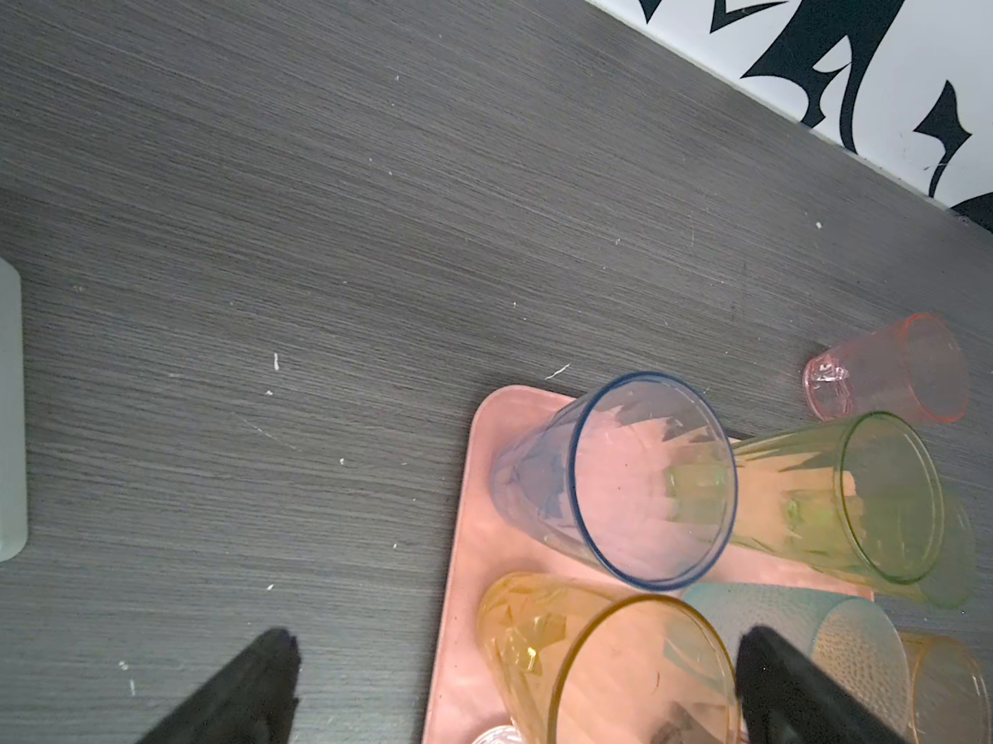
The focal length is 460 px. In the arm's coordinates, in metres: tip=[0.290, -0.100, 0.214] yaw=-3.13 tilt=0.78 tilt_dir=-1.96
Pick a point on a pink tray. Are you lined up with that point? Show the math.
Pink tray: pixel (494, 550)
Where the gripper would land if it went straight down: (388, 564)
Gap right in the image ≈ 0.067 m
Gap up in the image ≈ 0.005 m
Image right, in the arm's axes = (cos(yaw), sin(yaw)) = (cos(-3.13), sin(-3.13)) = (-1.000, -0.012)
Image up, in the arm's axes = (-sin(yaw), cos(yaw)) = (0.012, -1.000)
Move = gap right × image right + gap up × image up = 0.067 × (-1.000, -0.012) + 0.005 × (0.012, -1.000) = (-0.067, -0.006) m
New position = tip + move = (0.290, -0.100) + (-0.067, -0.006) = (0.223, -0.106) m
Distance to move = √((-0.067)² + (-0.006)²) = 0.067 m
Lined up (within 0.02 m)? 0.067 ≥ 0.02, so no
